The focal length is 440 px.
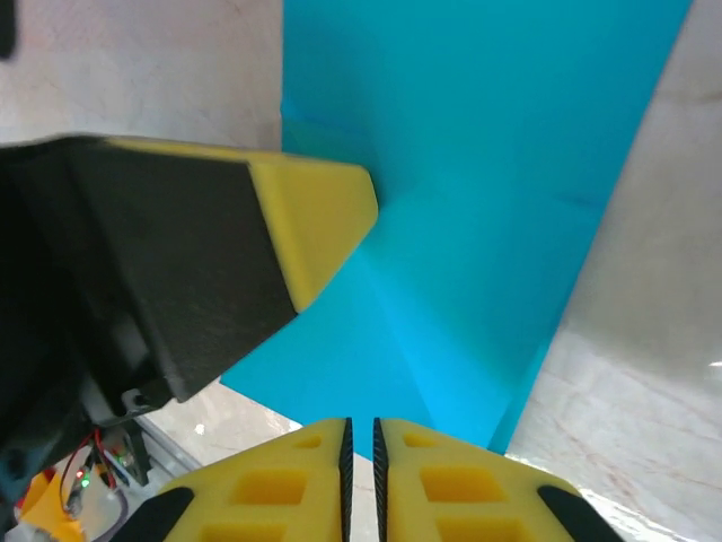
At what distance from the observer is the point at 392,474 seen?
0.217 ft

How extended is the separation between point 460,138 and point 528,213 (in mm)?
24

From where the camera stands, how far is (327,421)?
3.36 inches

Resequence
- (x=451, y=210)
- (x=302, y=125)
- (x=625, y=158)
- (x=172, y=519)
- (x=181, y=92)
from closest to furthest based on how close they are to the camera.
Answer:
(x=172, y=519)
(x=625, y=158)
(x=451, y=210)
(x=302, y=125)
(x=181, y=92)

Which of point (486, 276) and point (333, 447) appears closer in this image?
point (333, 447)

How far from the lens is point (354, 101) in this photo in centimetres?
11.8

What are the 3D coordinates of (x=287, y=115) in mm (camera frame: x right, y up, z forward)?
(-21, 48, 136)

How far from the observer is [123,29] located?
17.4cm

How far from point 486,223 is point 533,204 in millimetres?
12

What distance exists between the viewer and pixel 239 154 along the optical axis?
105 millimetres

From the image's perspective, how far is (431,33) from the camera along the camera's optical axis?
9.9 centimetres

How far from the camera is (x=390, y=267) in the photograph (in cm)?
13.1

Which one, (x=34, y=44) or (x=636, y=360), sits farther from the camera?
(x=34, y=44)

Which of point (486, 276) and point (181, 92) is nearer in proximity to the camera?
point (486, 276)

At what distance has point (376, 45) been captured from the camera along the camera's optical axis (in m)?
0.109

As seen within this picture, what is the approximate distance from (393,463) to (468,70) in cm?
8.2

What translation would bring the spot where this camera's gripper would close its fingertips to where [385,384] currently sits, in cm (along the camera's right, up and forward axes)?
(0.9, -0.3, 5.8)

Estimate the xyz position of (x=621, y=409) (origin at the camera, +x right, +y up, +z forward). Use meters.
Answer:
(0.062, -0.032, 0.103)

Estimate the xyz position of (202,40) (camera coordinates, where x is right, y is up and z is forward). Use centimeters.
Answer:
(-5.2, 7.8, 14.8)

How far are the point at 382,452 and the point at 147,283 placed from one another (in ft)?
0.188

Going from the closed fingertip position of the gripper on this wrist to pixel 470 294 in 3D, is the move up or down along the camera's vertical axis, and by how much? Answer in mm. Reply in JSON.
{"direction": "up", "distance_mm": 29}

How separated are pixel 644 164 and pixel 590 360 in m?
0.046

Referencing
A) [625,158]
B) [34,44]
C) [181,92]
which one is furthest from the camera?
[34,44]

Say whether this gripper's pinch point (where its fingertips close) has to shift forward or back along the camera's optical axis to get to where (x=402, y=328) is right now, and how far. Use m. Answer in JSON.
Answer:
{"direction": "forward", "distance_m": 0.044}

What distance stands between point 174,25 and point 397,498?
0.165m

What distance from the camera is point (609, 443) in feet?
0.354

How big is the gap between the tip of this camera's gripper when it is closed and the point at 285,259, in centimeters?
4.2
